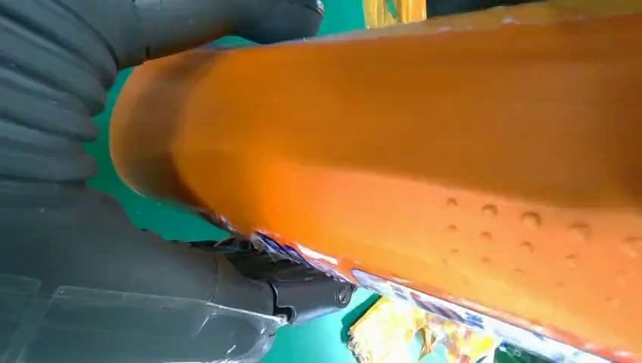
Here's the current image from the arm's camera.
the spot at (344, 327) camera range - 38 cm
